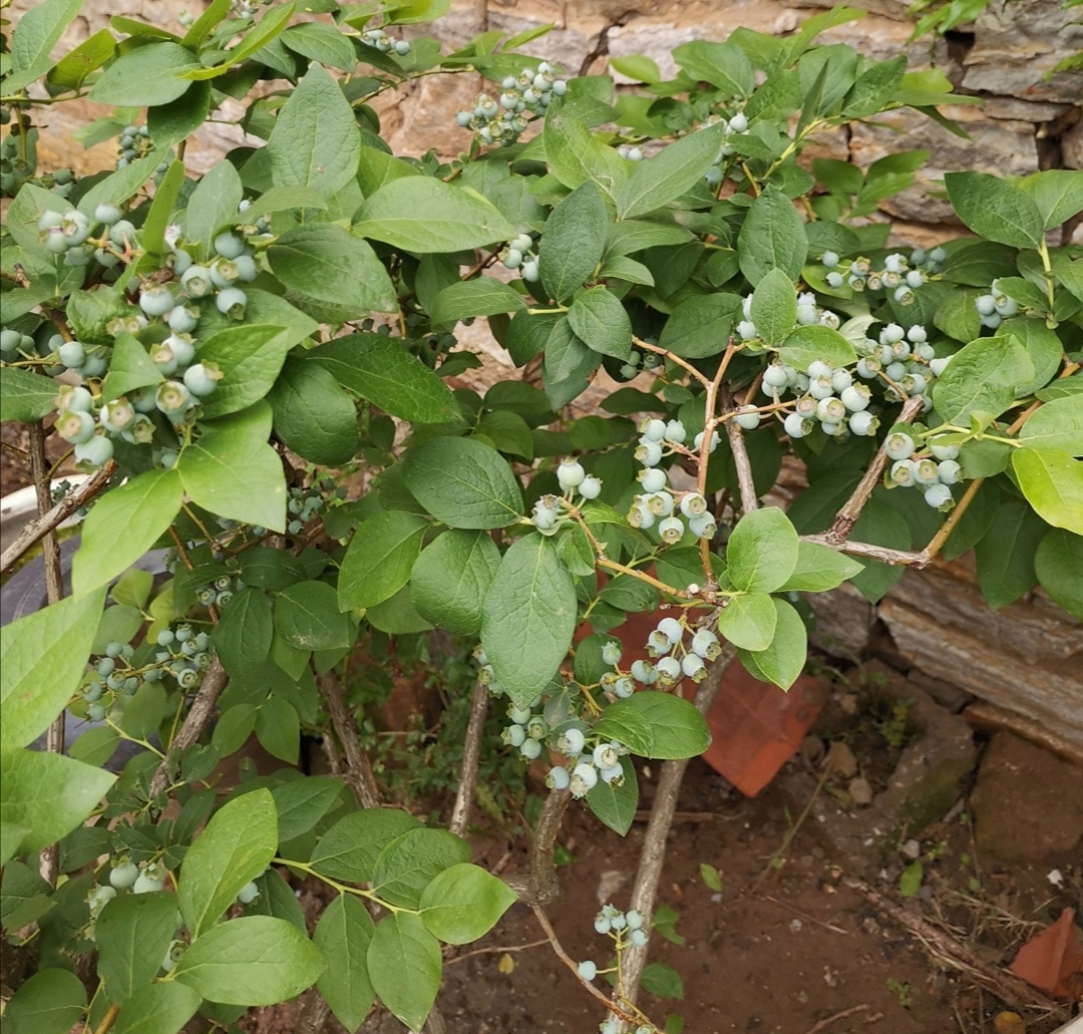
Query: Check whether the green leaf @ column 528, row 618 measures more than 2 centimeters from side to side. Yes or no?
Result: yes
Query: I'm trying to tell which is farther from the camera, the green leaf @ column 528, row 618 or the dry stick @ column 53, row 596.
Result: the dry stick
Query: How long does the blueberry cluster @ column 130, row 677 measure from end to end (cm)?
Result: 7.1 centimeters
